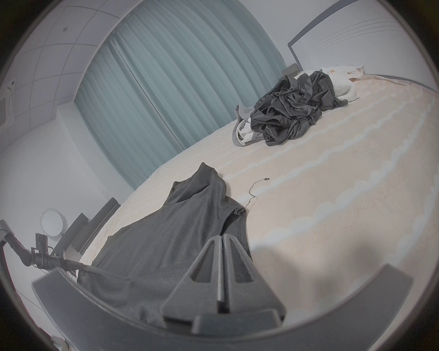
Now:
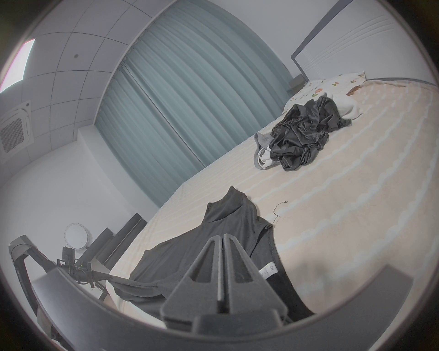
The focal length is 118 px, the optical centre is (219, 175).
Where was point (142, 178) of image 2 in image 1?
[119, 160]
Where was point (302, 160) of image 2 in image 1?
[289, 133]
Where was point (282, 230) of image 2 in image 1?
[259, 216]
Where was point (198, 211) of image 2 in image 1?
[164, 192]
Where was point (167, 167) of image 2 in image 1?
[145, 149]
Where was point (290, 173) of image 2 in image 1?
[274, 148]
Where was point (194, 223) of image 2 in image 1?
[157, 206]
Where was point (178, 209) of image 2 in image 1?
[148, 191]
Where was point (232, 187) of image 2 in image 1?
[203, 164]
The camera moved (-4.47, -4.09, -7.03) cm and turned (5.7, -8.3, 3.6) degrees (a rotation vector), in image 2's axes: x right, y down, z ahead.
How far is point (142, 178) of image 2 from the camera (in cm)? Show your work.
Match in image 1: (119, 160)
Lens distortion: too large to triangulate
Estimated depth: about 216.8 cm
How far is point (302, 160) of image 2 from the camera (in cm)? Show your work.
Match in image 1: (289, 133)
Lens distortion: too large to triangulate
Estimated depth: about 28.5 cm
